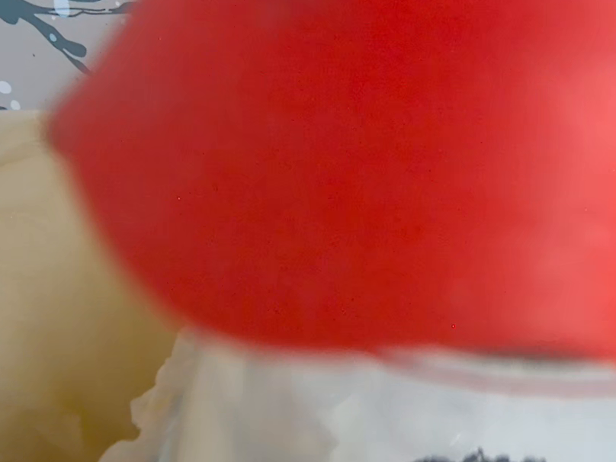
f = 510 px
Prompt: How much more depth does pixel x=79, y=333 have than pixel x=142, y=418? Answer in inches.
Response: 7.5 inches

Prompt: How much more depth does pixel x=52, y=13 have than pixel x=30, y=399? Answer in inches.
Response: 12.9 inches

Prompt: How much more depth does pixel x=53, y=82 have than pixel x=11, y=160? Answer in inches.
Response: 16.4 inches

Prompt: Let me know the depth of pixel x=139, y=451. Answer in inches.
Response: 5.2 inches

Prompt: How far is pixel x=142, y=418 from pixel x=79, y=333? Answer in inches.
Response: 8.1 inches

